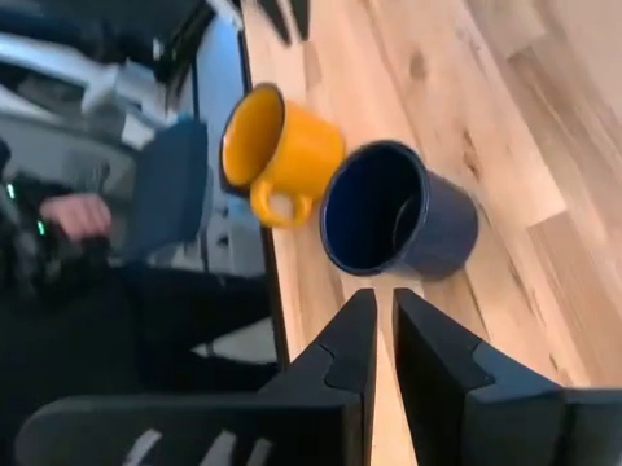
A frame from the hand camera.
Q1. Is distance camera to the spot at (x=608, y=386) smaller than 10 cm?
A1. No.

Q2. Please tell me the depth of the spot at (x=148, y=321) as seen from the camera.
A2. 76 cm.

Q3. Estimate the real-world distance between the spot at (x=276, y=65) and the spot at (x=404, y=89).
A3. 26 cm.

